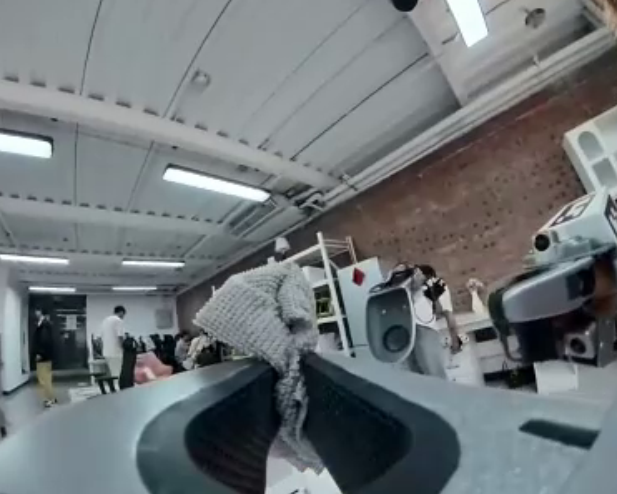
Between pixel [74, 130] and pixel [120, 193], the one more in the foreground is pixel [74, 130].
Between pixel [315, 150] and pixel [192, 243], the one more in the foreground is pixel [315, 150].
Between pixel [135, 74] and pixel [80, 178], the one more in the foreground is pixel [135, 74].
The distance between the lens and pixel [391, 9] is 4 ft.
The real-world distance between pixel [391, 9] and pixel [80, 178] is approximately 12 ft.
